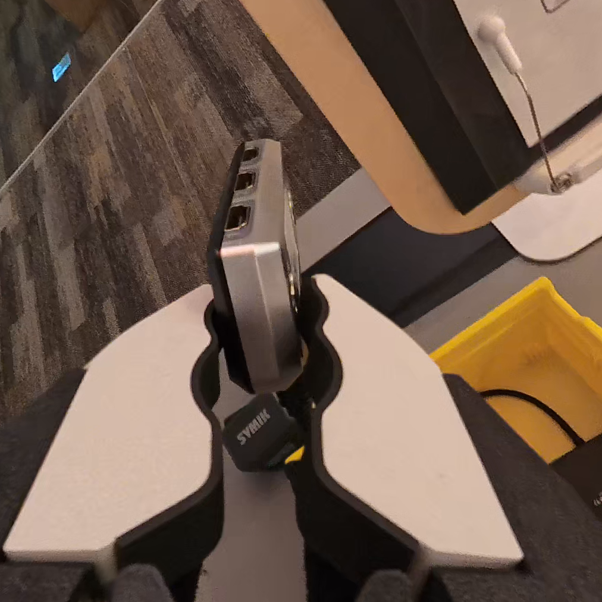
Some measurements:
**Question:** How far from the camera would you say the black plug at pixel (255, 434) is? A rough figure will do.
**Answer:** Roughly 415 mm.

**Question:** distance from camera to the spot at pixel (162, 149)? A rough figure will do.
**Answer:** Roughly 1978 mm.

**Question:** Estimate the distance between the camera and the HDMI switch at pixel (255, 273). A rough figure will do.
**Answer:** Roughly 107 mm.

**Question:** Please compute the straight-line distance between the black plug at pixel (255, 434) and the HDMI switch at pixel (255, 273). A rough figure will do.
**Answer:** Roughly 333 mm.

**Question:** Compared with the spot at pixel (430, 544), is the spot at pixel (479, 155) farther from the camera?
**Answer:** Yep.

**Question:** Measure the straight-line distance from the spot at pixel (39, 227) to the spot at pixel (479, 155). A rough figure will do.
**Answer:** Roughly 2548 mm.

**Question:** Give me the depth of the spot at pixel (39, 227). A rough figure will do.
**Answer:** Roughly 2359 mm.

